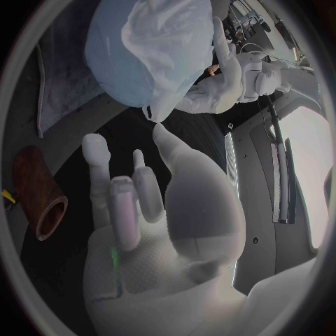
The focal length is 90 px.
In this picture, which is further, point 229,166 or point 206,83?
point 229,166

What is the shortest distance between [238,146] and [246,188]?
2.911ft

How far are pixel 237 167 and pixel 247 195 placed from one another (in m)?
0.544

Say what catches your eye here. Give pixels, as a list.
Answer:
- brown tube [38, 192]

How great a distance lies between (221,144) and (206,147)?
732 mm

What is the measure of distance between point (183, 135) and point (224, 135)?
1.733 metres

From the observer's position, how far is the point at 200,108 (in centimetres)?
16.0

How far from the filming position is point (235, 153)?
5.434 ft

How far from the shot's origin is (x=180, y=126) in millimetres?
1089

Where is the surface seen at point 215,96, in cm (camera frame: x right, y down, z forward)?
(10.0, -11.5, 15.2)

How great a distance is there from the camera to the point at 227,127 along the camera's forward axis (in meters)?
1.996

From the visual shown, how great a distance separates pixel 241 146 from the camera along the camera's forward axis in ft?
5.249

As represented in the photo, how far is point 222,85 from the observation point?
0.487 ft

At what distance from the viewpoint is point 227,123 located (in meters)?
1.940

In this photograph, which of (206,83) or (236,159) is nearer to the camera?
(206,83)

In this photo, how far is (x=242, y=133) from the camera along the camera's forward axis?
168.8 cm

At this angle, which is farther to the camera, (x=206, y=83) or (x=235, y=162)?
(x=235, y=162)

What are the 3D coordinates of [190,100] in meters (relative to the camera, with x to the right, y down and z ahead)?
(0.045, -0.096, 0.150)
